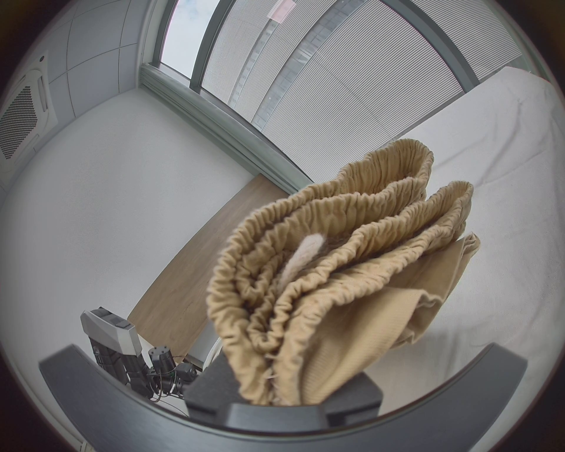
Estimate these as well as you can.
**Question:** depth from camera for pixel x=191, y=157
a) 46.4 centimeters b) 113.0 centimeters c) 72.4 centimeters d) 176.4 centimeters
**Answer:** b

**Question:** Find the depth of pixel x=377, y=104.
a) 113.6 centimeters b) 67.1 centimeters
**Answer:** b

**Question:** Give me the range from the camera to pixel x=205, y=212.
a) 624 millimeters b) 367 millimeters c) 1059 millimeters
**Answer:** c

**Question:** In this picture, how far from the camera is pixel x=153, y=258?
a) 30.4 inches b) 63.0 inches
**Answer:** a

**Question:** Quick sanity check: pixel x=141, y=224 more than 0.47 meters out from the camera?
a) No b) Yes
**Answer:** b

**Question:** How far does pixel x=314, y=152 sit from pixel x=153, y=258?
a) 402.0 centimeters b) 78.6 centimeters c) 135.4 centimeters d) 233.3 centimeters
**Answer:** c

